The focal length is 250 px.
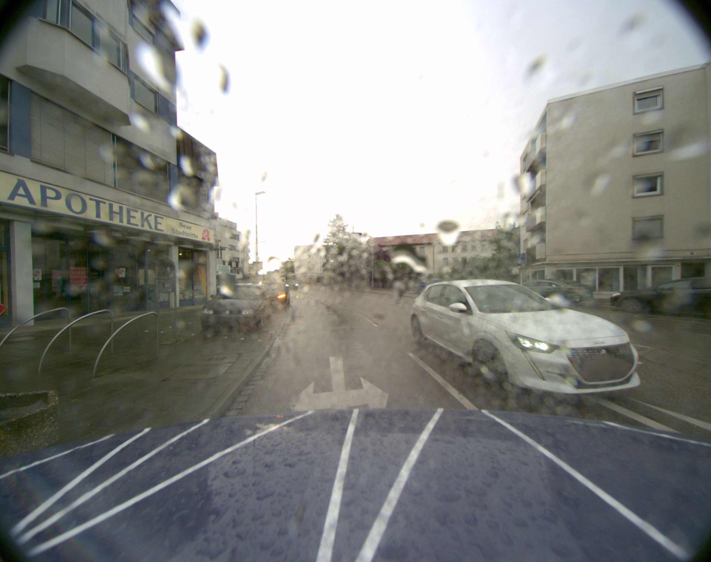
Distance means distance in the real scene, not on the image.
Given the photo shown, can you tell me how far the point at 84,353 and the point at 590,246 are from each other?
1010 inches

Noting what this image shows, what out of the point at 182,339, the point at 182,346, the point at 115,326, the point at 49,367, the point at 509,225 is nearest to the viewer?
the point at 49,367

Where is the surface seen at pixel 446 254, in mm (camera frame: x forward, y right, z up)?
(54037, 19470, 6260)

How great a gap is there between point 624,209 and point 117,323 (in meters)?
28.4

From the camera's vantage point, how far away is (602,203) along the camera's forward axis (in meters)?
17.2

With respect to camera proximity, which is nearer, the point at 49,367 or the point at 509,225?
the point at 49,367

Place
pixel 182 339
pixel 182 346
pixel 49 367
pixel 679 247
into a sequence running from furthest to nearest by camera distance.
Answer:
pixel 679 247, pixel 182 339, pixel 182 346, pixel 49 367

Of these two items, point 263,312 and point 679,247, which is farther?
point 679,247

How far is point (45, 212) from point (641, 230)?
96.8 feet

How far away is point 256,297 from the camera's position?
9357 mm

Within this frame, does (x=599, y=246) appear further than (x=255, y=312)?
Yes

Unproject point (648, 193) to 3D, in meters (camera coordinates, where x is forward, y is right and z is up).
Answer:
(19.65, 22.99, 7.12)

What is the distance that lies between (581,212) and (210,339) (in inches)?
927

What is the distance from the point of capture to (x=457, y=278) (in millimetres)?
35162

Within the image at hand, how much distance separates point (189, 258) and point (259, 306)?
30.7 ft

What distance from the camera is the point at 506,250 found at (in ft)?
107

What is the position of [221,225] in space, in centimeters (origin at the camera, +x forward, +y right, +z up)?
(6086, -3292, 1407)

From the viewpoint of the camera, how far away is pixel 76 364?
472 centimetres

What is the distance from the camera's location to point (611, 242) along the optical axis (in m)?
17.0

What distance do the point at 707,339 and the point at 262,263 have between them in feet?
68.6

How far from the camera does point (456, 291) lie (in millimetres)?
4739

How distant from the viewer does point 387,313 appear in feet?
37.5

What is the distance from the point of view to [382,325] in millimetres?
8753
